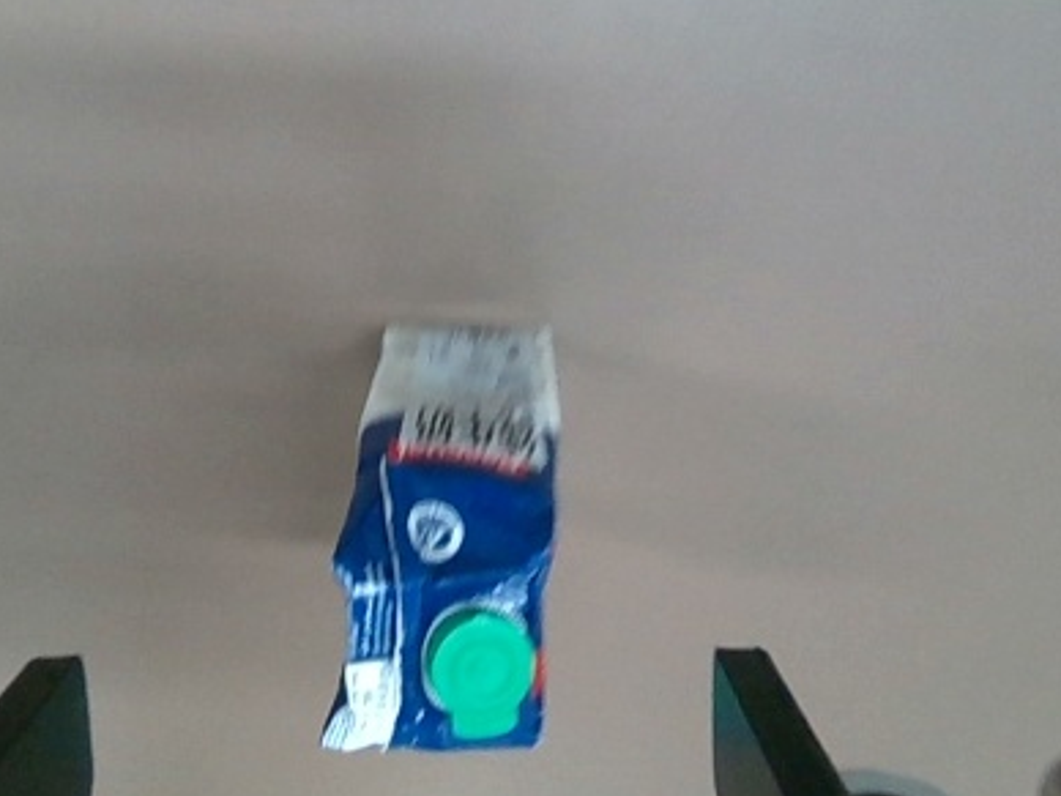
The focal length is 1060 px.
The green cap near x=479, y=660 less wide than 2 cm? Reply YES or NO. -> NO
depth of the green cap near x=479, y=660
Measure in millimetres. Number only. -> 303
